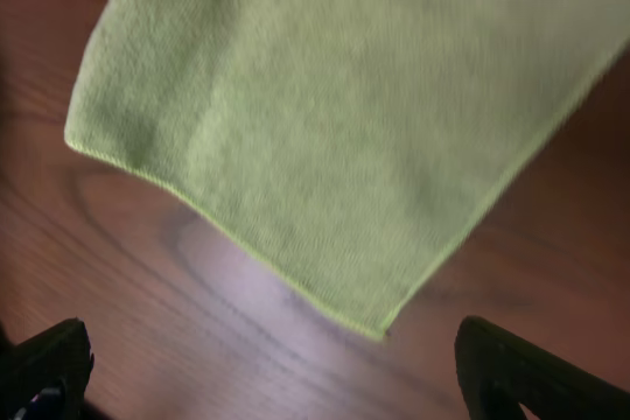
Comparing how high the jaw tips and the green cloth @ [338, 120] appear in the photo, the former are lower.
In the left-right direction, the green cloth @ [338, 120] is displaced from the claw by 4 cm to the right.
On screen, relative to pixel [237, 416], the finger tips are higher.
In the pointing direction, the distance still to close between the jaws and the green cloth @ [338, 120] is 12 cm.
